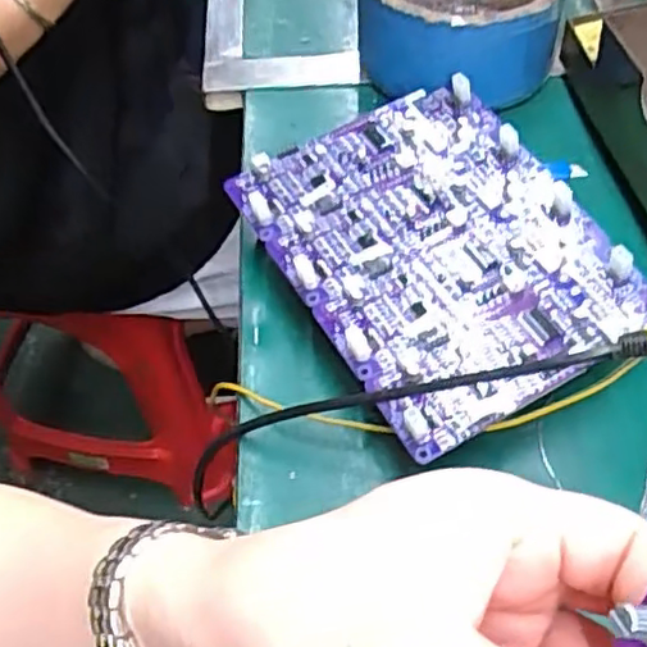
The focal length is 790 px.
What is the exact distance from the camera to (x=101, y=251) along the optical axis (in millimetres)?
689

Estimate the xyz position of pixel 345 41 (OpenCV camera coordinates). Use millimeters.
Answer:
(16, -186, 543)

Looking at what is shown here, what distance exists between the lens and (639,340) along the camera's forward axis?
292 mm

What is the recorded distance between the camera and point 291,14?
0.564 m

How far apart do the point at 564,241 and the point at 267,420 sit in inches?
6.53

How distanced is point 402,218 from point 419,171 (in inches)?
1.19

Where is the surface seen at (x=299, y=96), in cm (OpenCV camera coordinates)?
(-1.4, -14.1, 51.3)

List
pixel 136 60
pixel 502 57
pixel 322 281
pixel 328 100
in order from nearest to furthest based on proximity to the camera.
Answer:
pixel 322 281 < pixel 502 57 < pixel 328 100 < pixel 136 60

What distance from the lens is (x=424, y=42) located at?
17.79 inches

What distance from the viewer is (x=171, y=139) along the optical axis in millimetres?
732

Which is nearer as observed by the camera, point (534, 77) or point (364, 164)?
point (364, 164)

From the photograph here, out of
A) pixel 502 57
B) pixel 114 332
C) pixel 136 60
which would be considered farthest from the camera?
pixel 114 332

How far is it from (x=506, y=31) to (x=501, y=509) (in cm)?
33.6

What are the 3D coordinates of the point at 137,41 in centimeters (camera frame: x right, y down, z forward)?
(-15.7, -24.1, 71.8)

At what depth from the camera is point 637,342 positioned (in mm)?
293

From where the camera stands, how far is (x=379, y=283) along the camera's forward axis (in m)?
0.370

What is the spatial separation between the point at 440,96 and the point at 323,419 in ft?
0.699

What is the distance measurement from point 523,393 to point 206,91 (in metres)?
0.297

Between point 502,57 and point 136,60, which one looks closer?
point 502,57

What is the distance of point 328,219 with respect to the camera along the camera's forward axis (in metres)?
0.396

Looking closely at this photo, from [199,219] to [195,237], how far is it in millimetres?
16

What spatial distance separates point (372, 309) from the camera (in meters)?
0.363
